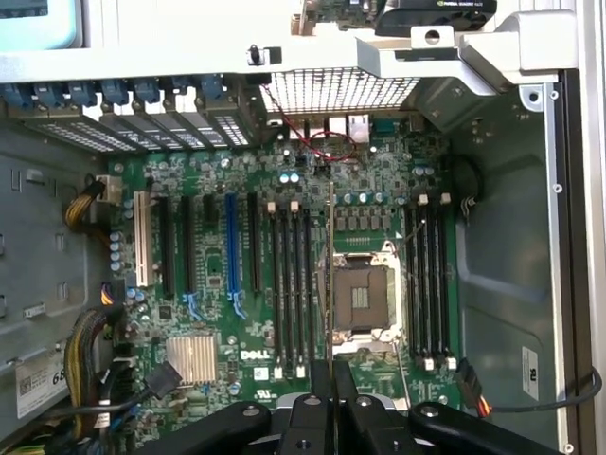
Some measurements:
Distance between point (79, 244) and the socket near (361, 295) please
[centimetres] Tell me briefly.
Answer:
Just about 25.1 centimeters.
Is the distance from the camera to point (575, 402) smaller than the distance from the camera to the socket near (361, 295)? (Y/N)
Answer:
Y
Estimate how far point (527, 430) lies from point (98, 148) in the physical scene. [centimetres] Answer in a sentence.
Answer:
They're about 38.9 centimeters apart.
